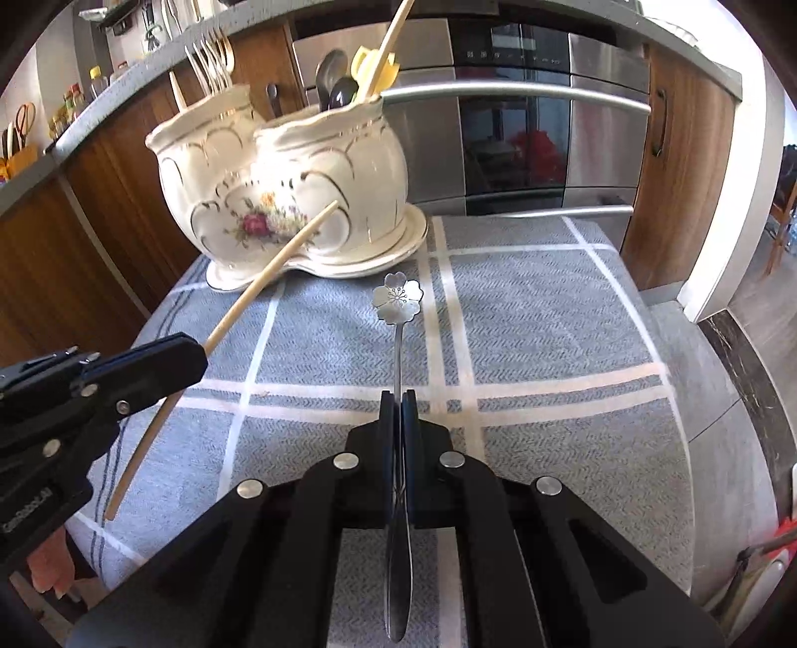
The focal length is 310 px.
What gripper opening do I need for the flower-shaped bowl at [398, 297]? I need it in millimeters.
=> 24 mm or so.
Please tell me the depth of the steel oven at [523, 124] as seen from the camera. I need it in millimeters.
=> 357 mm or so.
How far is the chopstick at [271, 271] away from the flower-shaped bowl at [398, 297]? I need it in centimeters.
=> Approximately 6.2 cm.
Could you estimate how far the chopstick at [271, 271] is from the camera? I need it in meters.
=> About 0.125 m.
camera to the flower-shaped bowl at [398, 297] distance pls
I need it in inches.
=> 6.0 in, roughly.
